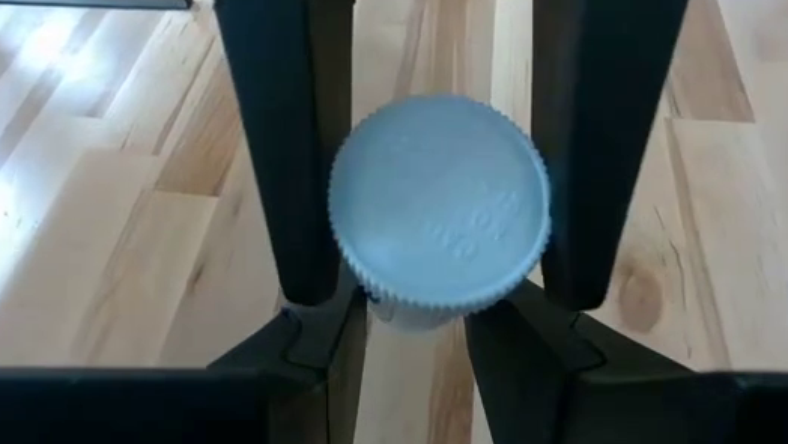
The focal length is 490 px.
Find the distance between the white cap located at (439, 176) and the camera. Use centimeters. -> 6.6 centimeters, roughly.
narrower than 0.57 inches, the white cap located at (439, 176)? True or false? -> False.
